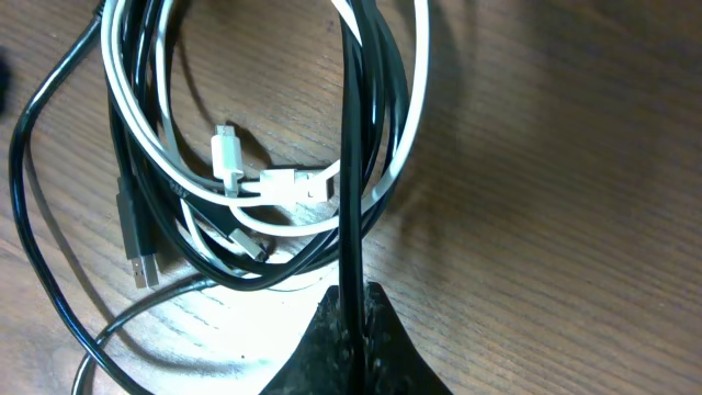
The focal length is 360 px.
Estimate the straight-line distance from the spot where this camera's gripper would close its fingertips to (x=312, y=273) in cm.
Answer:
5.1

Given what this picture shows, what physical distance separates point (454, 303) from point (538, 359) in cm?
3.7

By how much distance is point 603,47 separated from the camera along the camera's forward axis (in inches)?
4.81

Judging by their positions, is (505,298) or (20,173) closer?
(505,298)

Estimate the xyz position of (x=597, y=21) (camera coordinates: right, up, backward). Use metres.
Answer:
(0.086, 0.060, -0.122)

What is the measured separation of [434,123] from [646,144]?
0.239 feet

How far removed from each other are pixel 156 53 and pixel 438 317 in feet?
0.502

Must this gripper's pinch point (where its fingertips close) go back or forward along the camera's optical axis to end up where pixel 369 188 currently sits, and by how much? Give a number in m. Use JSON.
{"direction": "forward", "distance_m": 0.042}

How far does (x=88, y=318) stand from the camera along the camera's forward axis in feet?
0.528

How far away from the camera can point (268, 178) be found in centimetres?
13.4

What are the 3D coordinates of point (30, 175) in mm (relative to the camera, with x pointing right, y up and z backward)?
(-143, 9, -159)

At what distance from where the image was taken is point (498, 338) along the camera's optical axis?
0.135 meters

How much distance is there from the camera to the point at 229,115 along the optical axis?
143 mm

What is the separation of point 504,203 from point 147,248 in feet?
0.462

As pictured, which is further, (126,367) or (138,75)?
(126,367)

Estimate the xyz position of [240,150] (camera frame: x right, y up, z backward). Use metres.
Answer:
(-0.043, 0.018, -0.144)

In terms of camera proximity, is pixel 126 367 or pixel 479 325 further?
pixel 126 367

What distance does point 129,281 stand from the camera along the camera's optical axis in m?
0.156

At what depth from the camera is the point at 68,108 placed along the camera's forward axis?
0.154 m

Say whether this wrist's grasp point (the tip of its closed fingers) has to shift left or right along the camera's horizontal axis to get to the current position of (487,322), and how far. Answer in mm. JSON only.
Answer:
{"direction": "right", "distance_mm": 54}

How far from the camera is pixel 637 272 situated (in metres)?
0.126

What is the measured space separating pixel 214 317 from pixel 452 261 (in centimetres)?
10.2

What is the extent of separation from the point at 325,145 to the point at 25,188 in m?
0.140

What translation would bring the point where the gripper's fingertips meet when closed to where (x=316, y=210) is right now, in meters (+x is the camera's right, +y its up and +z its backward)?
(-0.012, 0.029, -0.046)

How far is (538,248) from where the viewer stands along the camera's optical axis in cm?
13.1
